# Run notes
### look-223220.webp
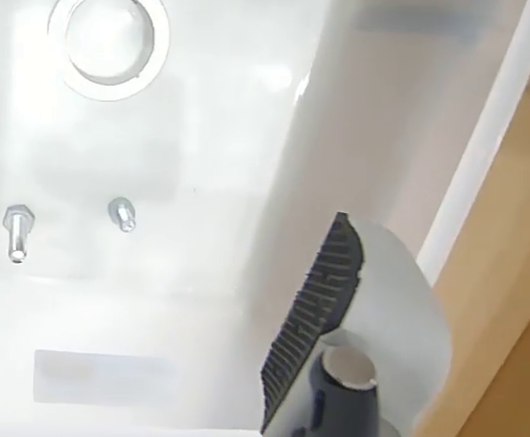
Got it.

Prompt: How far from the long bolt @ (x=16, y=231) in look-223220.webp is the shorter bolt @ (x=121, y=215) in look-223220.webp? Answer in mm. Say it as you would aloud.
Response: Fifty millimetres

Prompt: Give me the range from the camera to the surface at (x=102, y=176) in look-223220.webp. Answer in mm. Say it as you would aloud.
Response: Two hundred nineteen millimetres

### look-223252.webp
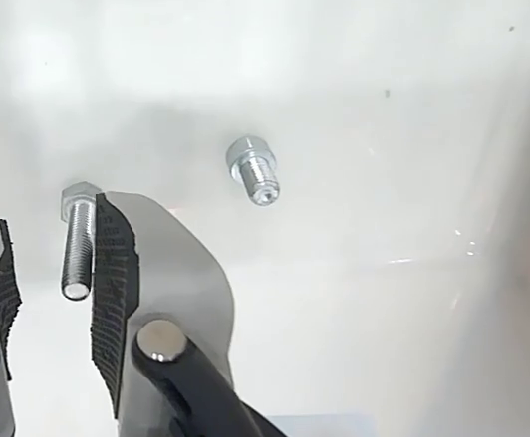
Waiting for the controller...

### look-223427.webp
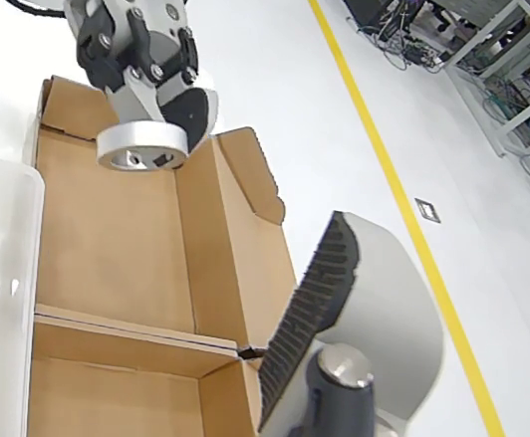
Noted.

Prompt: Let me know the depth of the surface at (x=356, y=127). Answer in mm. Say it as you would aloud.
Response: Two thousand seven hundred ninety-two millimetres

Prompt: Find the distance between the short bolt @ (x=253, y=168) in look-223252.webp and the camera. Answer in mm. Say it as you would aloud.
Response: One hundred thirty-three millimetres

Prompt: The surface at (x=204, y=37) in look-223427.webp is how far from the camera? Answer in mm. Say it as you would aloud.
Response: Two thousand five hundred twenty-four millimetres

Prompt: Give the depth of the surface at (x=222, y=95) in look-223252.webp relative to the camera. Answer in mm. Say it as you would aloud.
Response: One hundred thirty-one millimetres

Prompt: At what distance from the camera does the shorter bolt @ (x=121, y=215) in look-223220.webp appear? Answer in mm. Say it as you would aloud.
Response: Two hundred fifteen millimetres

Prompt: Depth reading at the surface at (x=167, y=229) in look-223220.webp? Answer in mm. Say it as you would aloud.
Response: Two hundred forty-three millimetres

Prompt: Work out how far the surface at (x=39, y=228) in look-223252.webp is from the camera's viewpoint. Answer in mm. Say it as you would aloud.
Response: One hundred forty-two millimetres

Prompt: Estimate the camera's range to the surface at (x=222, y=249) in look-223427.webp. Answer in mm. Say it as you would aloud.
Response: Five hundred sixty-four millimetres

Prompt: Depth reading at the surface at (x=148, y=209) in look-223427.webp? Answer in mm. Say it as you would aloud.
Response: Five hundred ninety-eight millimetres

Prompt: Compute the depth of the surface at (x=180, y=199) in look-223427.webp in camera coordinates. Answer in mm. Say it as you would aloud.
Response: Six hundred thirty-nine millimetres

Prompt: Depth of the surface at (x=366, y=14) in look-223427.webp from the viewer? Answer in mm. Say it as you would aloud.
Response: Three thousand seven hundred eighty-one millimetres

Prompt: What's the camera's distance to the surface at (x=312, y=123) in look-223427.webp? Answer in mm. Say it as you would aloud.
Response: Two thousand five hundred fifty-three millimetres

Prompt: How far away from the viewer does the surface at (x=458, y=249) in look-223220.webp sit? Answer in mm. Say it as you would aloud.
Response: Three hundred twenty-nine millimetres

